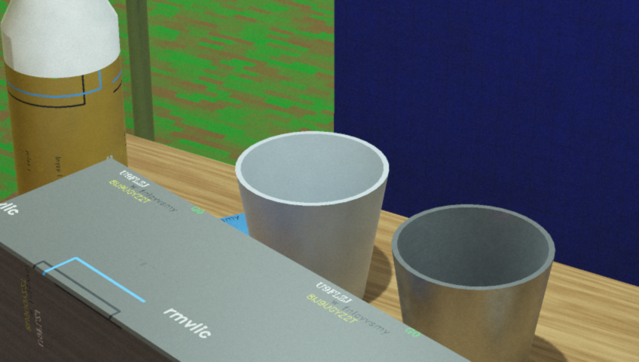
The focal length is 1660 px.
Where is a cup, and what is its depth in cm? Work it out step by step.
Pixel: (316, 179)
Opposite edges: (240, 194), (378, 221)
Apparent size = sqrt((378 - 240)**2 + (221 - 194)**2) = 141 px
Real size ~ 8.0 cm
Distance = focal length * real size / apparent size = 1660 * 8.0 / 141 = 94.2 cm
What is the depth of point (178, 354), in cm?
43.5
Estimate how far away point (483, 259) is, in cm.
91.8
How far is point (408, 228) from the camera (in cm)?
89.5
